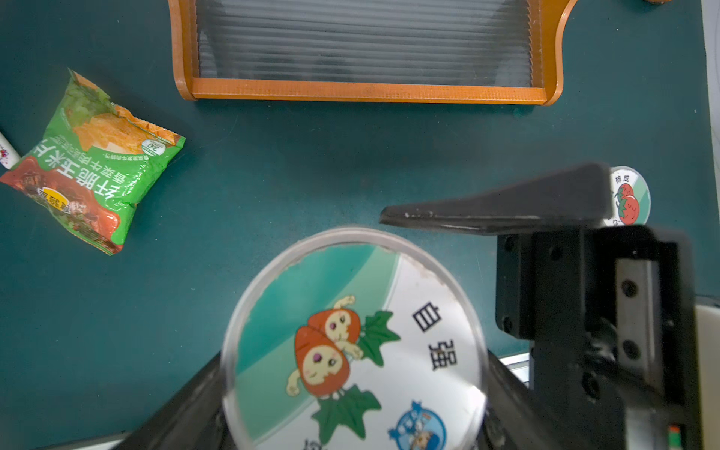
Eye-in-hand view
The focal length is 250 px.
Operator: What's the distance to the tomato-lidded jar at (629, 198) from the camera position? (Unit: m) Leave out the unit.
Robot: 0.303
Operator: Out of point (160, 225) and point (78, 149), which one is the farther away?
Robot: point (160, 225)
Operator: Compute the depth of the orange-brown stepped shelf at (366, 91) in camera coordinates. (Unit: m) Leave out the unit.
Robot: 0.325
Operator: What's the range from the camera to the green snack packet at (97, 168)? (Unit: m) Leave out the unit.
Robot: 0.254
